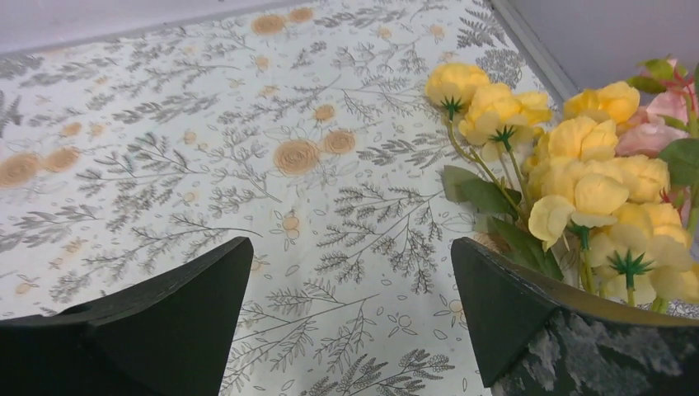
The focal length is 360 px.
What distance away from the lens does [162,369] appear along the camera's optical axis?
82 millimetres

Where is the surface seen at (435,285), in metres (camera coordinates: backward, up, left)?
(-0.250, -0.059, -0.058)

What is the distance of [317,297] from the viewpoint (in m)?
0.25

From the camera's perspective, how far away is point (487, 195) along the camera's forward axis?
10.63 inches

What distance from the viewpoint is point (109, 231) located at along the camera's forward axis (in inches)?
11.32

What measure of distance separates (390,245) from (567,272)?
12.2cm

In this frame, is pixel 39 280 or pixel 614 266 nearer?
pixel 614 266

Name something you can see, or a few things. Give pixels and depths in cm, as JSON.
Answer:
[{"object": "yellow flowers", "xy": [578, 173], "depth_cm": 22.0}]

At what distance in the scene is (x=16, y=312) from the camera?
0.26 metres

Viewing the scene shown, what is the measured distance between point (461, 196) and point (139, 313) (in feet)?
0.82

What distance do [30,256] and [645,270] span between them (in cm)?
43.0

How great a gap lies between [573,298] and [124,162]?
0.36 metres

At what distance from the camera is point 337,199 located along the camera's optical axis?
0.953 ft

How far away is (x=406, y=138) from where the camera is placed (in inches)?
12.52

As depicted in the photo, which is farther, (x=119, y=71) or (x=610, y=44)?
(x=119, y=71)

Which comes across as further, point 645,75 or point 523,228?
point 645,75

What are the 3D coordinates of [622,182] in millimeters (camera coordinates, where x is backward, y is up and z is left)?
(-217, 12, -166)

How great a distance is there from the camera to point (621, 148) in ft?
0.85
